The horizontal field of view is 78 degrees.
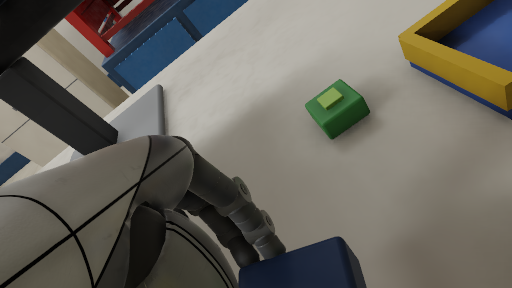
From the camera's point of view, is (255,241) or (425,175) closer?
(255,241)

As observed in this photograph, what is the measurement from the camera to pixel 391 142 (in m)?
0.292

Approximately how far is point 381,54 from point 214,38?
484 millimetres

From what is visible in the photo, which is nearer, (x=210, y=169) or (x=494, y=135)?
(x=210, y=169)

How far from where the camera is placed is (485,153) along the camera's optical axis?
0.239 metres

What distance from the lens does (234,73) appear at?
22.72 inches

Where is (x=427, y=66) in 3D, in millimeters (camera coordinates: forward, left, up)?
(300, -162, 73)

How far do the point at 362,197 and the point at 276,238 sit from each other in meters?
0.117

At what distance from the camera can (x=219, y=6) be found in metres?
1.936

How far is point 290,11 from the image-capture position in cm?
61.1

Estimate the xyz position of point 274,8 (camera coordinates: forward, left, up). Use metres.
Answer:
(0.668, -0.039, 0.285)

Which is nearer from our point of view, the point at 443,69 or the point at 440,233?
the point at 440,233

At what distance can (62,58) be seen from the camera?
2728mm

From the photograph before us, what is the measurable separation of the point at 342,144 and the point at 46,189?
0.289m

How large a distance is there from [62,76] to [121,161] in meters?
3.157

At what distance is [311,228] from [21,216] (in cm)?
25.0

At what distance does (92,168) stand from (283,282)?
0.126 metres

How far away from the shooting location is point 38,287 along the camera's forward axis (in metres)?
0.052

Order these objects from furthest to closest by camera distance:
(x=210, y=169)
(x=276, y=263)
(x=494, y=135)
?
(x=494, y=135)
(x=276, y=263)
(x=210, y=169)

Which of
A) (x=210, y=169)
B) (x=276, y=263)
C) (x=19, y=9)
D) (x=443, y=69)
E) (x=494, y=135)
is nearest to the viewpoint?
(x=210, y=169)

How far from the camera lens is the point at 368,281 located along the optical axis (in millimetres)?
229

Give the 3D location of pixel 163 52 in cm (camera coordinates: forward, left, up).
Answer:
(199.7, 58.3, 57.7)

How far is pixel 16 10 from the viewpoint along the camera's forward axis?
0.461 metres
